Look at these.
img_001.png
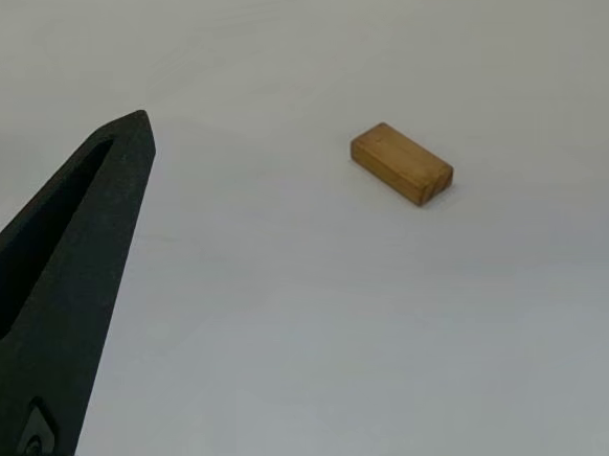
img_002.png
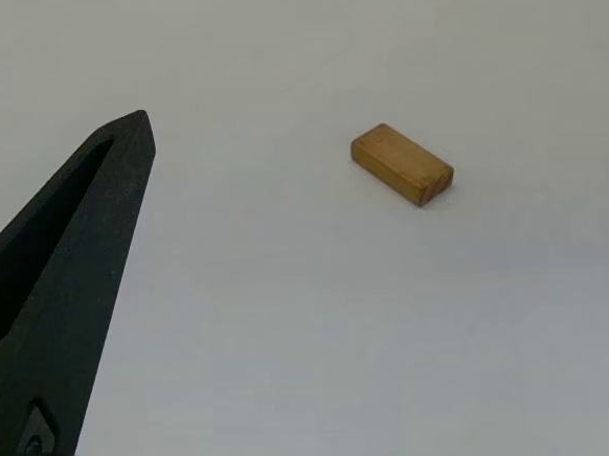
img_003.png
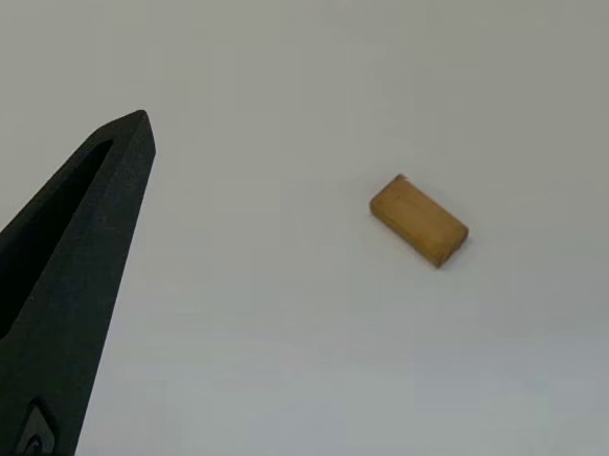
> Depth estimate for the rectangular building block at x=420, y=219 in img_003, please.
about 17 inches
